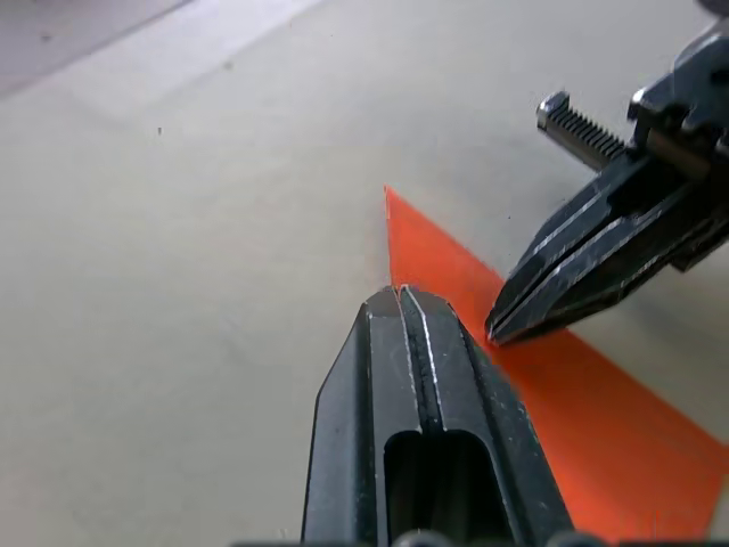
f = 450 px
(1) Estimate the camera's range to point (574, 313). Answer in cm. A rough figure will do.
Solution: Around 13 centimetres
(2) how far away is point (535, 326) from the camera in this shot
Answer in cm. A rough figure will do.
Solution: Around 13 centimetres
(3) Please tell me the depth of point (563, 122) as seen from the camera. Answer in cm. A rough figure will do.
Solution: Around 17 centimetres
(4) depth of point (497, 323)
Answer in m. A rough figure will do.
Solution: Around 0.13 metres
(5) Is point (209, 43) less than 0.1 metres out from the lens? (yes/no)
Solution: No
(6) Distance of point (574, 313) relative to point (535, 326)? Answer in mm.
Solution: Around 11 millimetres
